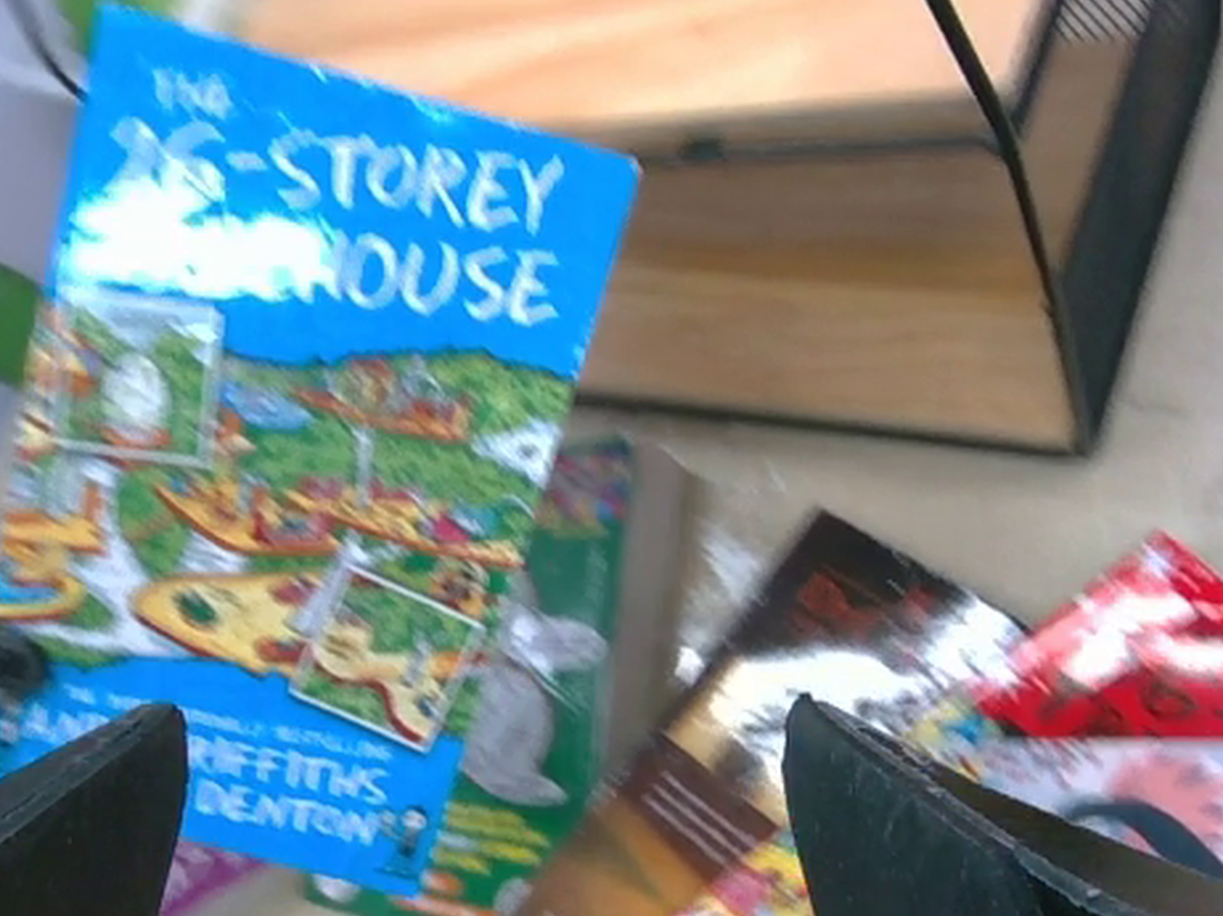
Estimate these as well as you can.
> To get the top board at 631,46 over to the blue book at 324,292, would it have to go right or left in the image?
Left
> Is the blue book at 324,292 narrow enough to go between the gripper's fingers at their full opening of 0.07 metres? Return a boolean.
False
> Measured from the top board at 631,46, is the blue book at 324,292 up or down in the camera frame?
Down
